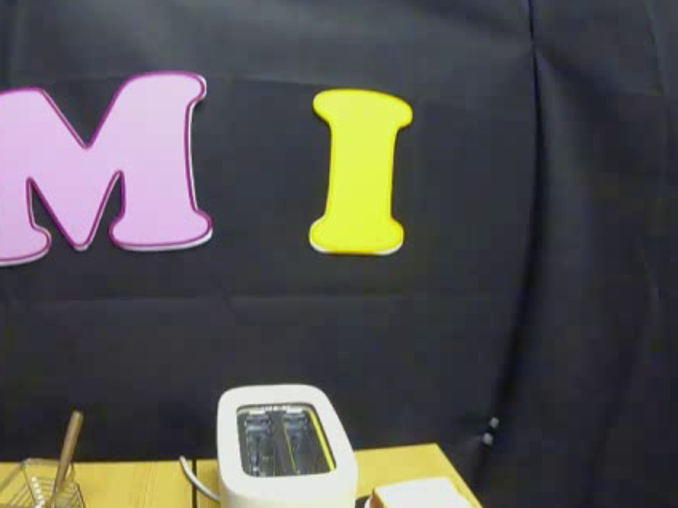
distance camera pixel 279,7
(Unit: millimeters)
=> 765 millimeters
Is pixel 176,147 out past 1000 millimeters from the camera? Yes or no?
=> no
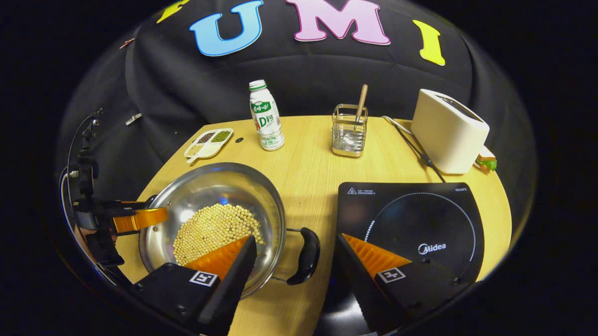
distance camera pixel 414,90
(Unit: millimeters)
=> 484 millimeters
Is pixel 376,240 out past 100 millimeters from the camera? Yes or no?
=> yes
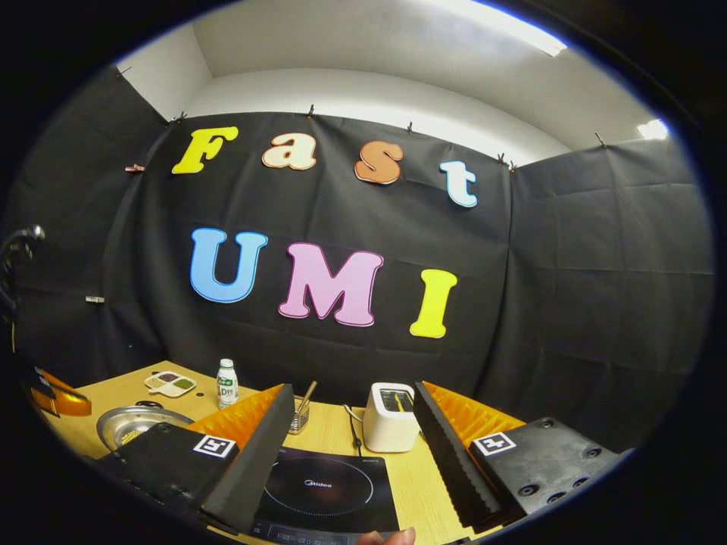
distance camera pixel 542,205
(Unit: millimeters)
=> 896 millimeters
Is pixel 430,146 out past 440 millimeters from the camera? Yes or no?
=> yes
